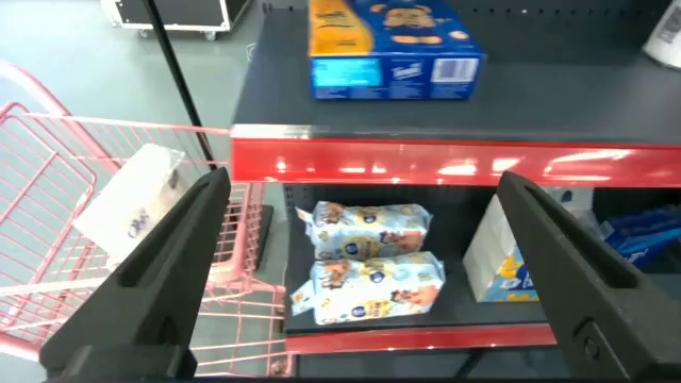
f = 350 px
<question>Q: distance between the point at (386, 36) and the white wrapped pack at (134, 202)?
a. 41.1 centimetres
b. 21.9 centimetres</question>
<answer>a</answer>
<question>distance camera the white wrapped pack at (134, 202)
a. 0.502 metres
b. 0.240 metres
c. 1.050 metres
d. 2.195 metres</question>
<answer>a</answer>
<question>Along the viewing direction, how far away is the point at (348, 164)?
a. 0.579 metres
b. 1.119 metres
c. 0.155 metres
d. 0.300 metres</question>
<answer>d</answer>
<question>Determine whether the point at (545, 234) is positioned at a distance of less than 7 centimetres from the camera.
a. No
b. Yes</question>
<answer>a</answer>
